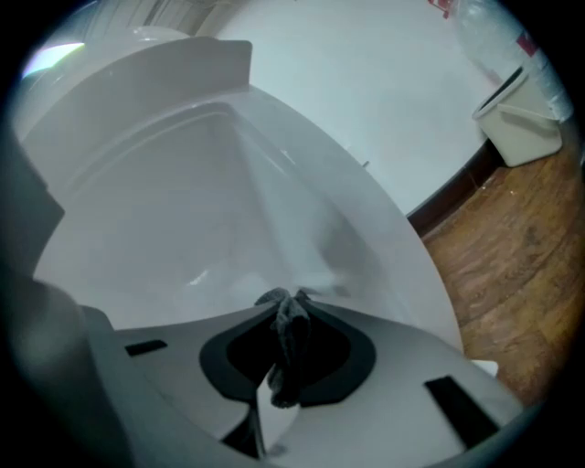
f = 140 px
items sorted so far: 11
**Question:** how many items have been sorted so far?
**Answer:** 11 items

**Question:** Tell me how far into the scene the dark cloth located at <288, 351> sits, measured from the camera.
**Answer:** About 3.0 inches.

**Question:** Camera-to-spot at pixel <167, 272> range?
**Answer:** The depth is 6.0 inches.

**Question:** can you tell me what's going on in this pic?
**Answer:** a fisheye view shows a pale gripper with a bunched-up piece of fabric over a large, glossy white curved object, with a wood-look floor and a light bin off to the right.

**Question:** Please tell me the depth of the spot at pixel <320, 307> as seen from the camera.
**Answer:** Around 3.5 inches.

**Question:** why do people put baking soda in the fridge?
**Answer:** it helps absorb unpleasant smells.

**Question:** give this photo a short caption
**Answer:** gripper above a glossy white surface

**Question:** Give me the depth of the spot at pixel <345, 115>.
**Answer:** 15.0 inches or so.

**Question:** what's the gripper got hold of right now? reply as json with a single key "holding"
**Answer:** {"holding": "dark grey crumpled cloth"}

